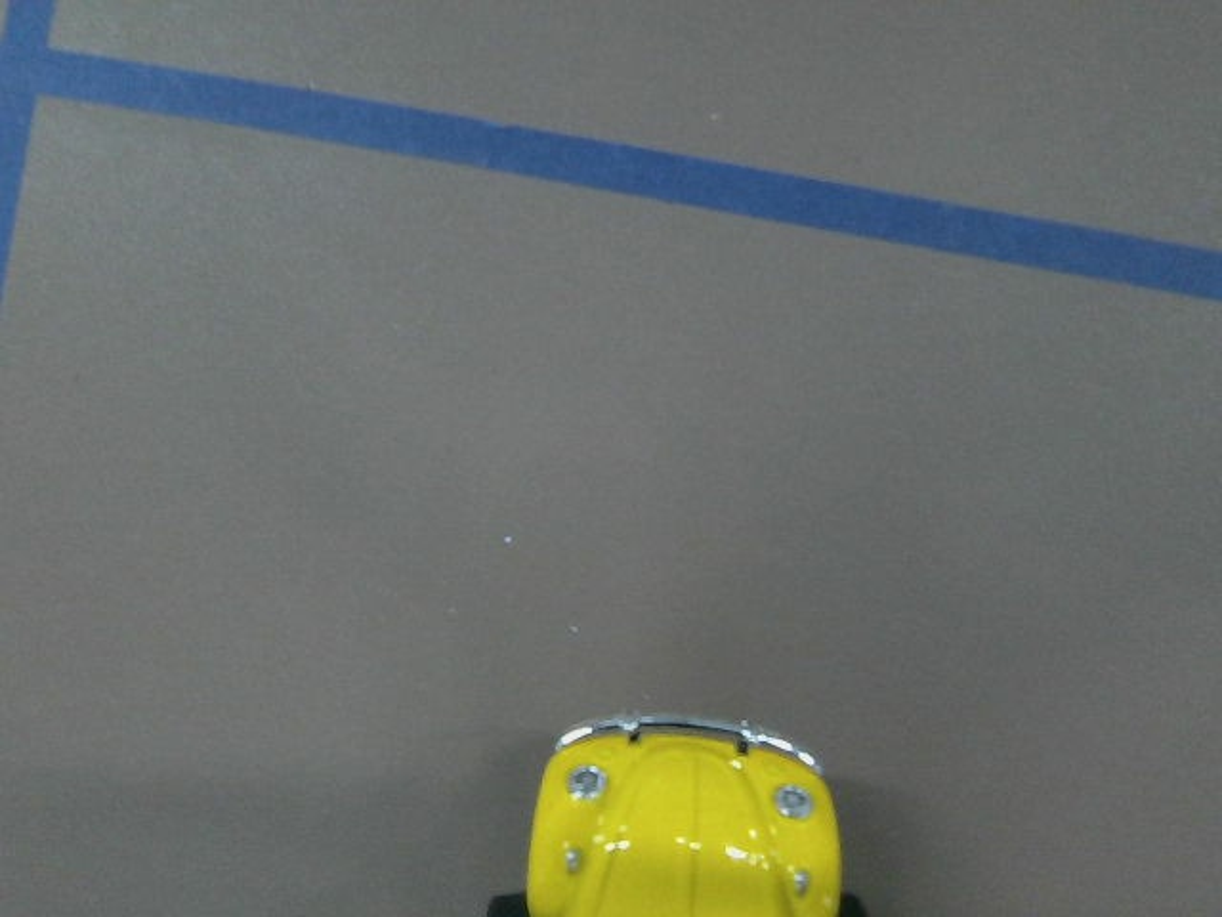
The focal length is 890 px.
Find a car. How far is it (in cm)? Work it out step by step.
Position in the image: (694, 816)
Edge pixels: (535, 815), (835, 815)
Span in pixels = 835 - 535 = 300 px
True span ≈ 4.6 cm
Distance from the camera = focal length · true span / span in pixels = 890 · 4.6 / 300 = 13.6 cm
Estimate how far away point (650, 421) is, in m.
0.18
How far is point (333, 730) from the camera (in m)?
0.18
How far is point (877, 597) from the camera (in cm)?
18.2
